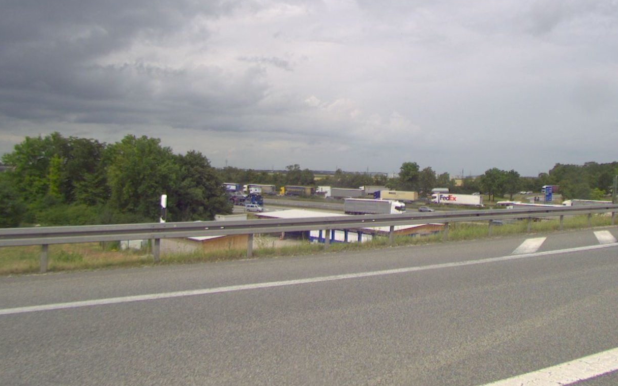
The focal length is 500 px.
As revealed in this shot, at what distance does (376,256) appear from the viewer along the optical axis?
10.4 meters

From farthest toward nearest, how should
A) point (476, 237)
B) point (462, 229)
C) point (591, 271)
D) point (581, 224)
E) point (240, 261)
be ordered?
point (581, 224), point (462, 229), point (476, 237), point (240, 261), point (591, 271)

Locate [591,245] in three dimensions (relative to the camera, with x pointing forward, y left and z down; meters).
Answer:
(11.84, -6.80, 1.23)

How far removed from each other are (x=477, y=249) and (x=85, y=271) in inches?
319

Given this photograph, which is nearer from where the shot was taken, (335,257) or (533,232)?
(335,257)

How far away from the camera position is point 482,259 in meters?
9.88

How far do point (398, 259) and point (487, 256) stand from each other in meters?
1.95

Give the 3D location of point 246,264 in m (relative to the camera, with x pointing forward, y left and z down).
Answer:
(9.53, 1.13, 1.29)

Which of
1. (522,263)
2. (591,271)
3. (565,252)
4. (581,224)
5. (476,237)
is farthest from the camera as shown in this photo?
(581,224)

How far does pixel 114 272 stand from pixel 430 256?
6070mm

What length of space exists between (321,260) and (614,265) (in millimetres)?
5438

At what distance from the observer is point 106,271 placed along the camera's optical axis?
356 inches

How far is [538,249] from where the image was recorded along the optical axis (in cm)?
1129

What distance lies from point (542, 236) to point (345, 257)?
690 centimetres

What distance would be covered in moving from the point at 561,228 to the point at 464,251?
25.8ft

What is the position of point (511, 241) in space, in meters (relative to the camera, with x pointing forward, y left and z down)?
(12.81, -5.26, 1.21)

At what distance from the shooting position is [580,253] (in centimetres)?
1063

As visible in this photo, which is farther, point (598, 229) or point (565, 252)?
point (598, 229)

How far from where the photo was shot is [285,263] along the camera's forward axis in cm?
961

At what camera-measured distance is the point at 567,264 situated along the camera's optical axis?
362 inches

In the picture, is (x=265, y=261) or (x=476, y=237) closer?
(x=265, y=261)

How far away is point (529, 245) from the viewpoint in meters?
12.1

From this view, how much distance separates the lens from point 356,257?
1037 cm
